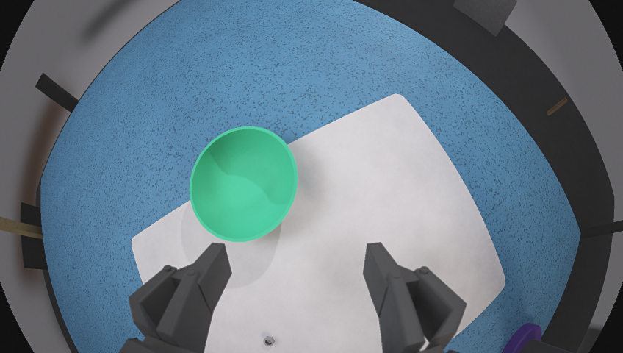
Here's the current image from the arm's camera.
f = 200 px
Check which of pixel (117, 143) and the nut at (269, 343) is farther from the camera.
Pixel (117, 143)
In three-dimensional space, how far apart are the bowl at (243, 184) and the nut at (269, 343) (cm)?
16.3cm
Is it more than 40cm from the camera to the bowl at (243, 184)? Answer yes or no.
No
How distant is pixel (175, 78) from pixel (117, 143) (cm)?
15.4cm
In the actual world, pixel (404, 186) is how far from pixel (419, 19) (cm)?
237.9cm
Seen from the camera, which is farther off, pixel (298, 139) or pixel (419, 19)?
Pixel (419, 19)
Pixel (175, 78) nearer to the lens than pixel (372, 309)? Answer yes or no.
No
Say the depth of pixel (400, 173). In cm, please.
19.0cm
